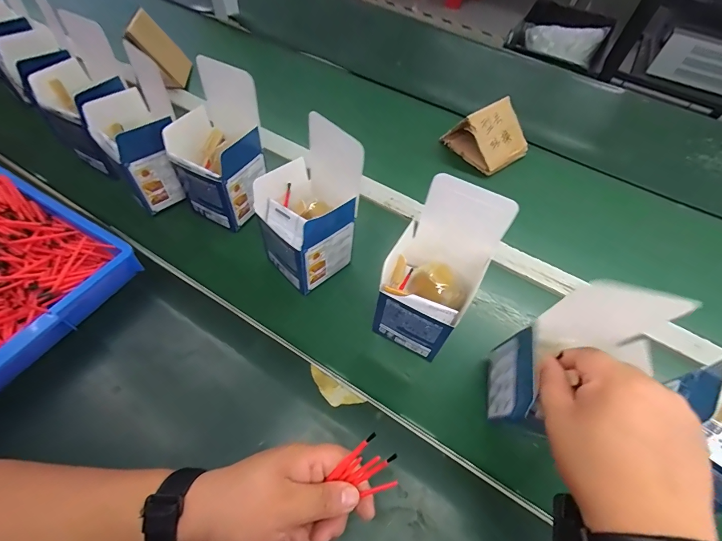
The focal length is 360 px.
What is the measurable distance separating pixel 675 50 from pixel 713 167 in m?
1.357

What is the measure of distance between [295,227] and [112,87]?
305 millimetres

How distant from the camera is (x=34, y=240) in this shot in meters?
0.408

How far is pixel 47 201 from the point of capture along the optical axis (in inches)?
17.24

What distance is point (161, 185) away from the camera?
479mm

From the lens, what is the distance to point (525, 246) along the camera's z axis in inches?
26.77

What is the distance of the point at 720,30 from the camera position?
4.577 ft

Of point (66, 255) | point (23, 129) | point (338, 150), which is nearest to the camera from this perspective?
point (338, 150)

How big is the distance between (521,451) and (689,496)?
0.247m

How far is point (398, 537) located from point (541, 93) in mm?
808

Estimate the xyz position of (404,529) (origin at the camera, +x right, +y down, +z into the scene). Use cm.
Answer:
(4.0, 23.3, 32.1)

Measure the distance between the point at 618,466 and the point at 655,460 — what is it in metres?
0.019

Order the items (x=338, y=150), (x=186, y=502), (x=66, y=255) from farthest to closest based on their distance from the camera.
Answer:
(x=66, y=255) > (x=338, y=150) > (x=186, y=502)

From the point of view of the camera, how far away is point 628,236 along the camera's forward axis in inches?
24.08

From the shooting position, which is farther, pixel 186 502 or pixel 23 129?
pixel 23 129

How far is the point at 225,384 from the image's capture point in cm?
42.5

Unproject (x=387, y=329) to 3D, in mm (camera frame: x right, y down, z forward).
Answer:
(31, 68, 408)

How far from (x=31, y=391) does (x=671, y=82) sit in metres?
2.362

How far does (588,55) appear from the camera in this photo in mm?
2045

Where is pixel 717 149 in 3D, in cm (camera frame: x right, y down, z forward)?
(67.9, -23.1, 67.8)

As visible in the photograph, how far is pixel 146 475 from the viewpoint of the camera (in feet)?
0.915

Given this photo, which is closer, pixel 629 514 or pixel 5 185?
pixel 629 514

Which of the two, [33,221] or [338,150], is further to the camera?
[33,221]
